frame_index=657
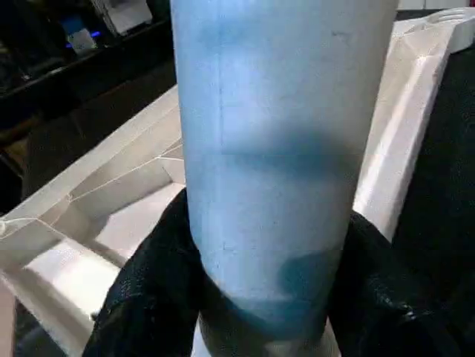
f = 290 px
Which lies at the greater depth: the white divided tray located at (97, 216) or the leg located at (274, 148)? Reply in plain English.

Between the white divided tray located at (97, 216) and the leg located at (274, 148), the greater distance from the camera belongs to the white divided tray.

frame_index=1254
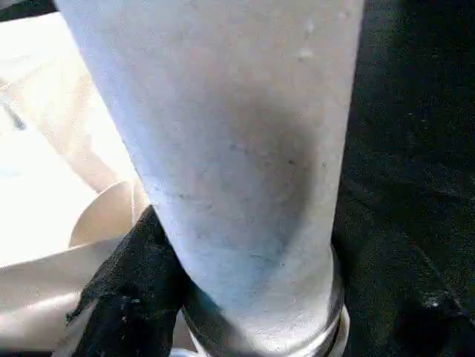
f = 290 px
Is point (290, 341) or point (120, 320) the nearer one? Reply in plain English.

Of point (290, 341) and point (120, 320), the shallower in depth is point (120, 320).

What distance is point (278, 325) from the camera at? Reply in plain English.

In camera coordinates, point (278, 325) has a depth of 79 millimetres.

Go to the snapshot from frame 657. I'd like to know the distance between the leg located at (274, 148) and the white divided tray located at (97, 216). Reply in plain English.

The straight-line distance between the leg located at (274, 148) and the white divided tray located at (97, 216) is 274 millimetres.

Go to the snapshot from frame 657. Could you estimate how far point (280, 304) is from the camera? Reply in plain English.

The camera is separated from point (280, 304) by 71 millimetres.

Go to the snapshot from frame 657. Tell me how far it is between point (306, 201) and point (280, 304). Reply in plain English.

Point (306, 201) and point (280, 304) sit about 28 millimetres from each other.

